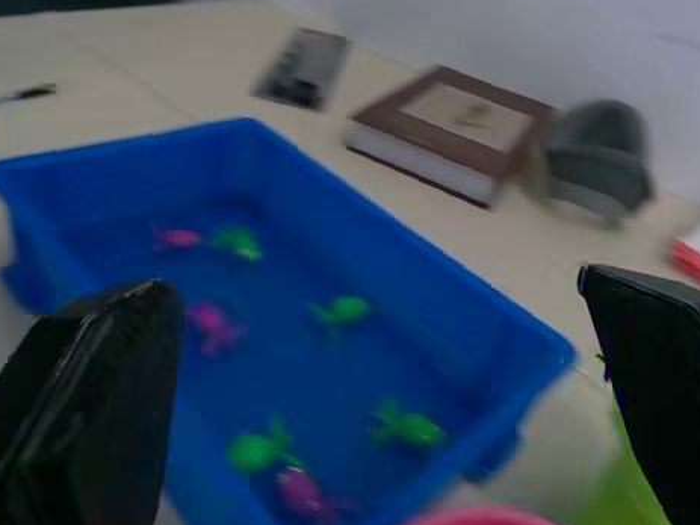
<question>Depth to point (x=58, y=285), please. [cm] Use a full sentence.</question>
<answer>The z-distance from the camera to point (x=58, y=285) is 29.8 cm.</answer>
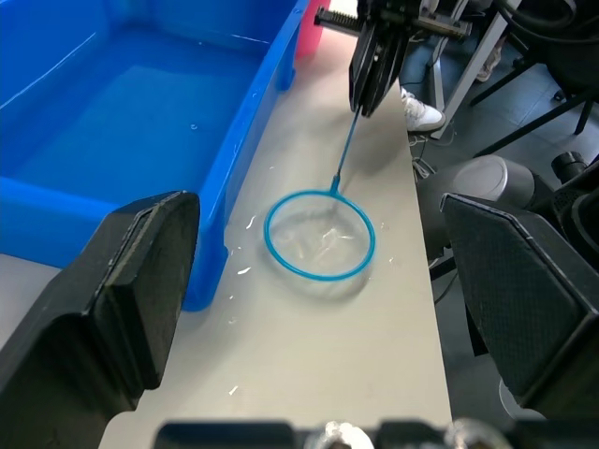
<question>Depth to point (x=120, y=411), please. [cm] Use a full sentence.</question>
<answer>The z-distance from the camera to point (x=120, y=411) is 6.7 cm.</answer>
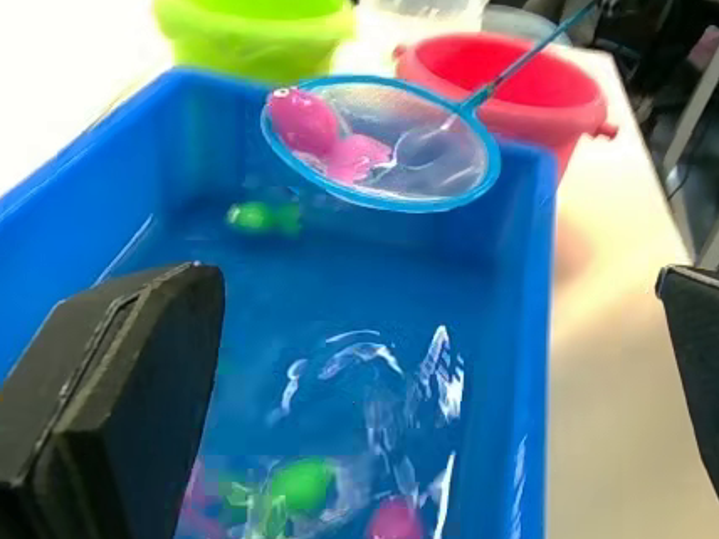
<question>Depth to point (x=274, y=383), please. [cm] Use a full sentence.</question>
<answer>The z-distance from the camera to point (x=274, y=383) is 25.3 cm.</answer>
